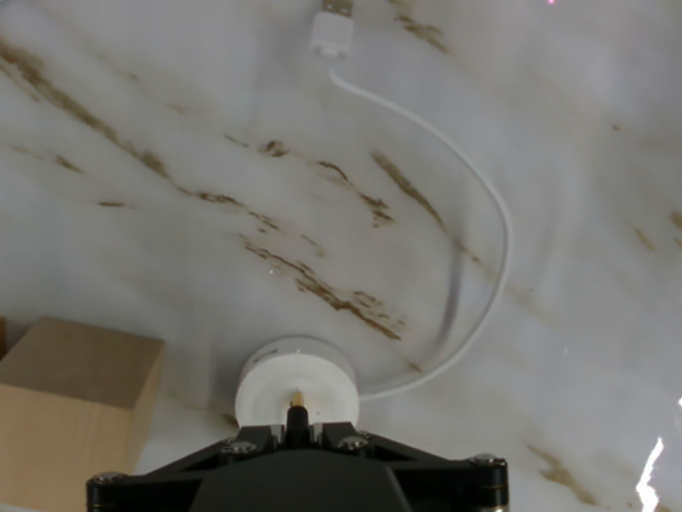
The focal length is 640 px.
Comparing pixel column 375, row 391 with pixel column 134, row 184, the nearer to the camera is pixel column 134, row 184.
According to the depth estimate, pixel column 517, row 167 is 287 millimetres from the camera.
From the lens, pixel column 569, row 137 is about 284 millimetres away.
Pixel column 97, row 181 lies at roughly 279 millimetres from the camera.
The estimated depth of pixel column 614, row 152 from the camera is 287 millimetres.
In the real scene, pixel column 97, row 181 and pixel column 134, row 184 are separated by 16 millimetres, point to point.
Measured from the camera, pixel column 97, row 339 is 295 millimetres away.
